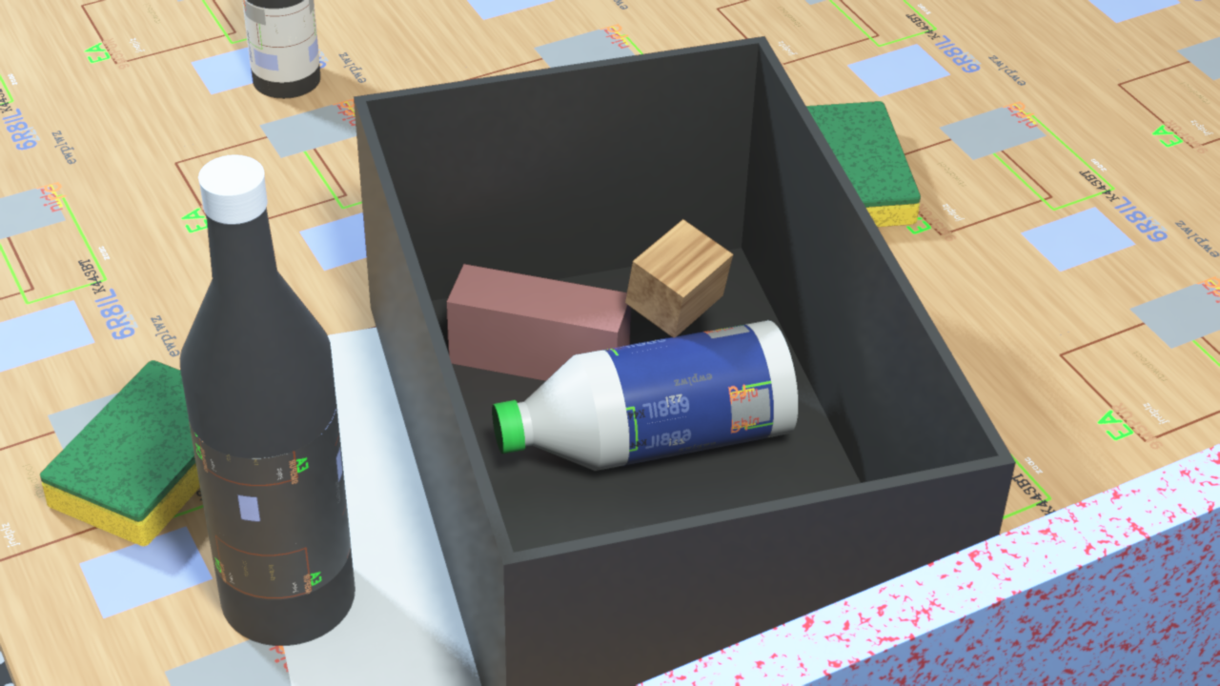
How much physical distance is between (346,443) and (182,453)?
0.10m

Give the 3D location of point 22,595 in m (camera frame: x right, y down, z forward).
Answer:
(-0.332, 0.142, 1.147)

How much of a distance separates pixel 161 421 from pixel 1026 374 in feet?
1.77

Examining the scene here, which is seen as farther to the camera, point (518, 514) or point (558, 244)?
point (558, 244)

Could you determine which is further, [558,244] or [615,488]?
[558,244]

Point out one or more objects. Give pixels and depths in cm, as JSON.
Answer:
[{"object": "block", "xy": [678, 278], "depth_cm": 119.6}]

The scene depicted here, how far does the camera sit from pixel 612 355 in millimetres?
1197

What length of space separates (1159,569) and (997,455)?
0.41 meters

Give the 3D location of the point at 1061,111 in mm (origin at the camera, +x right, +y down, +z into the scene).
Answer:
(334, -171, 1503)

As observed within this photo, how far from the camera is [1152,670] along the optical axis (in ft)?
2.11

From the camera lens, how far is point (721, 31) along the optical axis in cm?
157.0

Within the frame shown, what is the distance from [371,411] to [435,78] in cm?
35.3

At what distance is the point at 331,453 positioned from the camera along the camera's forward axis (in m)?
1.05

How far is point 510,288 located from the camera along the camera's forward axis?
126.4cm

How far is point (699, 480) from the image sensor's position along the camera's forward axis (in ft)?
4.00

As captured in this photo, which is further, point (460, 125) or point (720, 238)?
point (720, 238)

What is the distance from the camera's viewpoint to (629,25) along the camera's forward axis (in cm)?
157.5

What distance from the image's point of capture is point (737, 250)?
137.6cm
